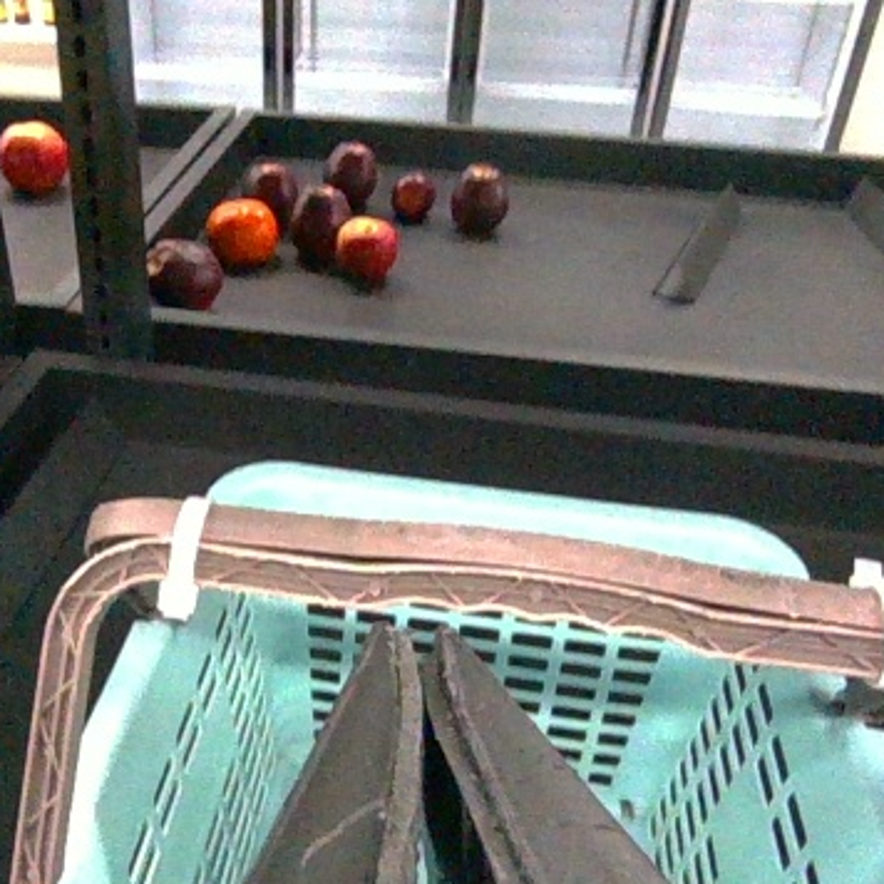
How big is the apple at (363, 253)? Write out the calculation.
True span ≈ 7.5 cm
Edges: (351, 278), (380, 220)
Span in pixels = sqrt((380 - 351)^2 + (278 - 220)^2) = 65 px
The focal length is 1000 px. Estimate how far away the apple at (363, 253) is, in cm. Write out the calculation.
Distance = focal length * true span / span in pixels = 1000 * 7.5 / 65 = 115.4 cm
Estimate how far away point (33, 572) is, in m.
0.73
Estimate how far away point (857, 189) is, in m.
1.43
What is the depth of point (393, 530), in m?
0.29
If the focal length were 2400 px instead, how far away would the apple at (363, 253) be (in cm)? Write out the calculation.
Distance = focal length * true span / span in pixels = 2400 * 7.5 / 65 = 276.9 cm
